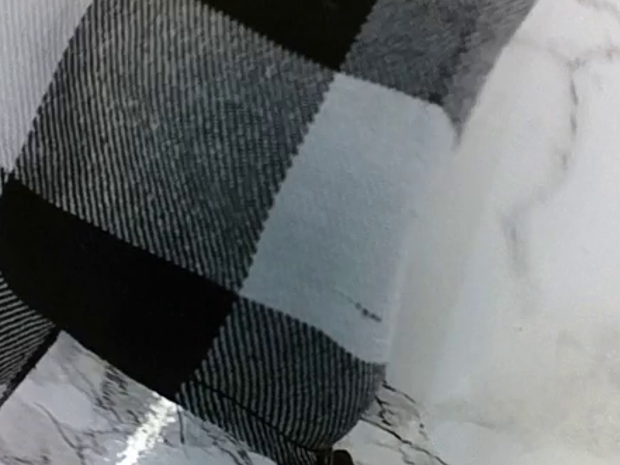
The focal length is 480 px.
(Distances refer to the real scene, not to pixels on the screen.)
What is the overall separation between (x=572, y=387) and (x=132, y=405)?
109 millimetres

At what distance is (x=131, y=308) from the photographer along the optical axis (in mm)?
76

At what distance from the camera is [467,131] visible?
9.3 cm

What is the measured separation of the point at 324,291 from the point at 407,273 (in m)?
0.03

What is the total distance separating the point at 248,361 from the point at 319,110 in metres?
0.04

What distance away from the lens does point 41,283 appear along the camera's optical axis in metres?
0.07

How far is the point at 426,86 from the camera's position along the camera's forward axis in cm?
7.3

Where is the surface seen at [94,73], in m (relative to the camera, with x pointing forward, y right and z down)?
(0.066, -0.032, -0.024)

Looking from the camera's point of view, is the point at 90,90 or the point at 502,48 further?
the point at 502,48

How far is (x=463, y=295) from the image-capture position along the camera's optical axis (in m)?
0.10

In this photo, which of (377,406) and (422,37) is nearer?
(422,37)

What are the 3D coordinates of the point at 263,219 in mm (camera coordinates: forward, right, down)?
(73, -7, -2)

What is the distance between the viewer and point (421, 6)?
7.0cm

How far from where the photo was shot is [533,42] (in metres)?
0.09

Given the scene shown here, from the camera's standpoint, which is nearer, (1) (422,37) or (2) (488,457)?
(1) (422,37)

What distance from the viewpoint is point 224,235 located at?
73 mm

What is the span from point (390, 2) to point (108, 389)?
4.21 inches

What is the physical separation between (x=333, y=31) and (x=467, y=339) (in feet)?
0.23

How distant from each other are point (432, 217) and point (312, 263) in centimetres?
3.3

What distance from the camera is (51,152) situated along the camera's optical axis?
0.07 meters

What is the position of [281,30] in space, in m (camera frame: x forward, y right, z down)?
(0.068, -0.004, -0.030)
